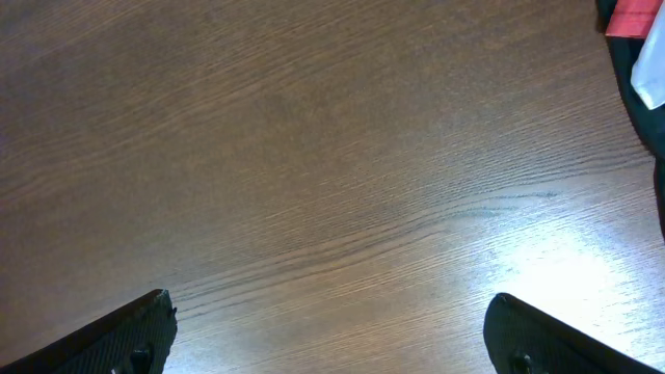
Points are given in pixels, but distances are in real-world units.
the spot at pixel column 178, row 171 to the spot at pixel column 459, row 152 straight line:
9.9 inches.
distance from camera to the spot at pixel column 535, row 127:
11.1 inches.
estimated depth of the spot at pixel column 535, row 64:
10.7 inches.
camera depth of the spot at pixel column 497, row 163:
11.4 inches.
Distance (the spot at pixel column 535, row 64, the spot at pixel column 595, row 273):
7.6 inches.
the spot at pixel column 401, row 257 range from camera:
12.2 inches.
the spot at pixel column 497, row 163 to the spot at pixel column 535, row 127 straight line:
1.7 inches.
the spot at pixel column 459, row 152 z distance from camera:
11.4 inches.
